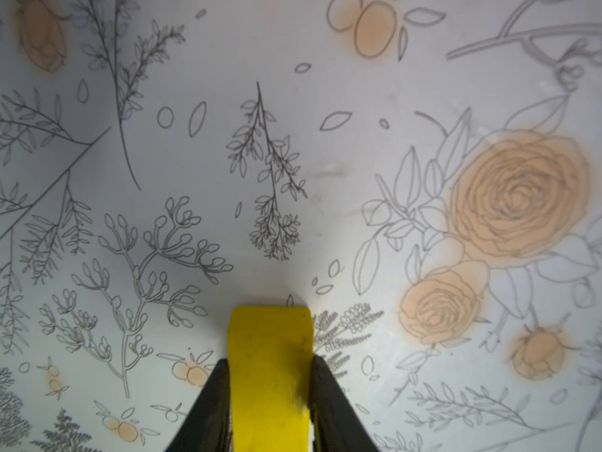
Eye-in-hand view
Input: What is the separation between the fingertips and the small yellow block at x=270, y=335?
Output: 18mm
